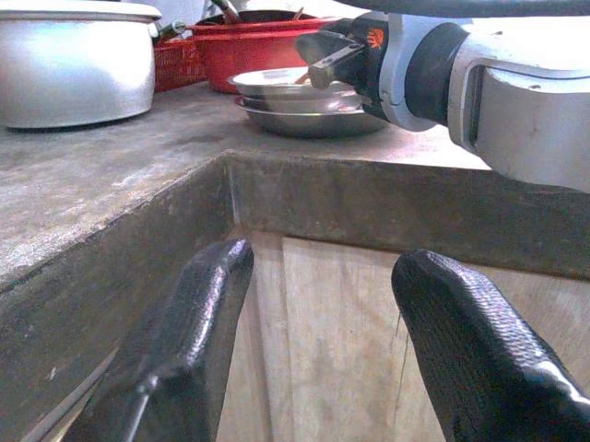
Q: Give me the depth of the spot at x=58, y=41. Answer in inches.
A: Around 14.6 inches.
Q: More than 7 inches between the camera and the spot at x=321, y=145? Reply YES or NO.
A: YES.
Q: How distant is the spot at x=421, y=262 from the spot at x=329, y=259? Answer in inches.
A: About 10.4 inches, straight-line.
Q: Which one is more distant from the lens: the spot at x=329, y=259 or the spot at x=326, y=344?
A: The spot at x=326, y=344, it's more distant.
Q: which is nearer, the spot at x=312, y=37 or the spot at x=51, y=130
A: Closer: the spot at x=312, y=37
